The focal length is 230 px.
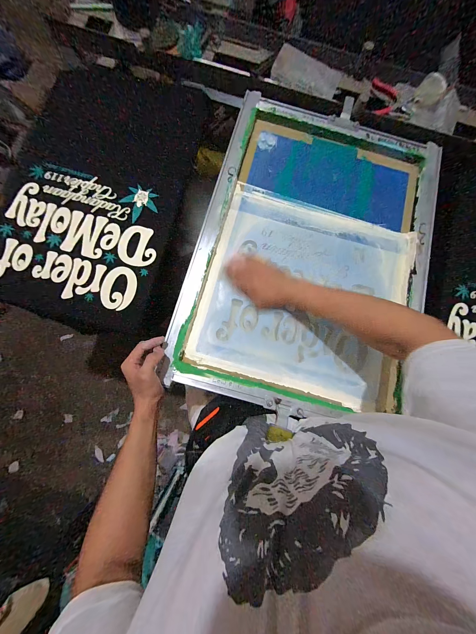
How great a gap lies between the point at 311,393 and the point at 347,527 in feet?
1.013

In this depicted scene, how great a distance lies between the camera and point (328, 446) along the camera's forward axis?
12.83 inches

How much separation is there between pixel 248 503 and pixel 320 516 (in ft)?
0.267

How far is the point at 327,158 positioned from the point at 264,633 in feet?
2.695

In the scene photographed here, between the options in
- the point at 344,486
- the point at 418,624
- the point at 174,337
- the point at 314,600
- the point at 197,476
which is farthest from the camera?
the point at 174,337

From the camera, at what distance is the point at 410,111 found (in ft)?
1.975

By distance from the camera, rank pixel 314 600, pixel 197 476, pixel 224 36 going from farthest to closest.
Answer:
pixel 224 36 → pixel 197 476 → pixel 314 600

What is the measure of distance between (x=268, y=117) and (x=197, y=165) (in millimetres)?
228

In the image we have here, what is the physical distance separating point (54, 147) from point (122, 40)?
0.351 metres

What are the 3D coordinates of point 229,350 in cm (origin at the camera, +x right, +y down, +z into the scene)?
(-1.9, 7.5, 50.3)

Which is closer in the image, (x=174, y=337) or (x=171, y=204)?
(x=174, y=337)

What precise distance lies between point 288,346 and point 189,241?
0.357 meters

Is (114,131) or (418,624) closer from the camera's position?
(418,624)

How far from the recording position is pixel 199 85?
616 millimetres

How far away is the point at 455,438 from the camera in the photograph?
0.684 ft

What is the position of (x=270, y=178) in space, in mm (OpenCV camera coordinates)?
(87, -369, 607)

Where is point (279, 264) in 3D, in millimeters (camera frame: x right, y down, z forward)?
(100, -129, 556)

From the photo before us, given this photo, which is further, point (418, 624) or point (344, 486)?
point (344, 486)

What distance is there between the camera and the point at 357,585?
15.3cm

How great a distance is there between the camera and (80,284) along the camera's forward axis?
1.808ft

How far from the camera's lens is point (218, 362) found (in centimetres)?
49.4

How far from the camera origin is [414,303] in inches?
20.43

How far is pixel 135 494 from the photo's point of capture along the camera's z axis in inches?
13.67
